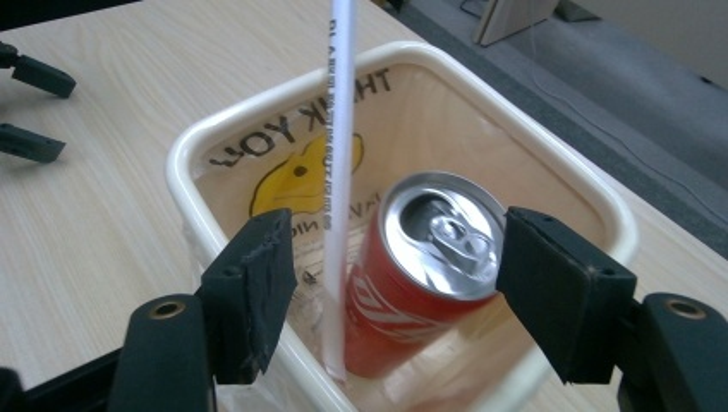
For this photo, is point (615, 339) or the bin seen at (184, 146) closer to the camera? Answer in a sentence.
Comparing how far point (615, 339) and the bin seen at (184, 146) are from the camera, the nearer is point (615, 339).
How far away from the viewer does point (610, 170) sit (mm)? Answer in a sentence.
The estimated depth of point (610, 170) from the camera is 1344 mm.
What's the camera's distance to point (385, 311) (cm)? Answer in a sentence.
The z-distance from the camera to point (385, 311) is 14.5 cm.
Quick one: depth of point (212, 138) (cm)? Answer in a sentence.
Point (212, 138) sits 15.9 cm from the camera.
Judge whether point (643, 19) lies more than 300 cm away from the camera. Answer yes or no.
no
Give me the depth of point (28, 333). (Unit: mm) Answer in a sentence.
The distance from the camera to point (28, 333) is 234 mm.
